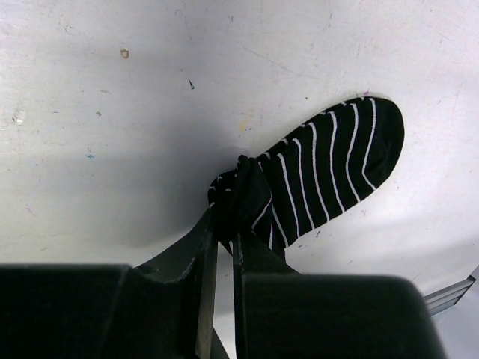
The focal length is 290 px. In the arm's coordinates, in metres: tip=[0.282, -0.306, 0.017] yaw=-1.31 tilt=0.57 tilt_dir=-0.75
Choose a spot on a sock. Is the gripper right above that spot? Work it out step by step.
Sock: pixel (281, 194)
Spot straight below the gripper: (219, 206)
Offset right in the picture ≈ 0.033 m
Offset up in the picture ≈ 0.003 m
Picture right, in the arm's axes = (cos(yaw), sin(yaw)) = (cos(-1.31), sin(-1.31)) = (0.258, -0.966)
Picture up, in the arm's axes = (-sin(yaw), cos(yaw)) = (0.966, 0.258)
Move = offset right × picture right + offset up × picture up = 0.033 × (0.258, -0.966) + 0.003 × (0.966, 0.258) = (0.011, -0.031) m
New position = tip + move = (0.282, -0.306) + (0.011, -0.031) = (0.293, -0.337) m
Length of the move = √(0.011² + (-0.031)²) = 0.033 m
Lined up (within 0.02 m)? 0.033 ≥ 0.02, so no
